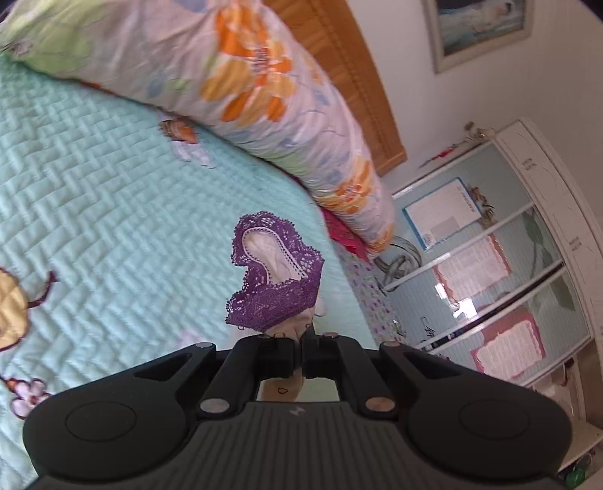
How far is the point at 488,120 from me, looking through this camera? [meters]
1.750
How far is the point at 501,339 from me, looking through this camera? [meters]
1.782
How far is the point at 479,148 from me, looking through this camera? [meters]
2.056
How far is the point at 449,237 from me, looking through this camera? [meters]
2.134
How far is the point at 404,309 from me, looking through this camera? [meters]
2.243
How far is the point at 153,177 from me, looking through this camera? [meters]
0.307
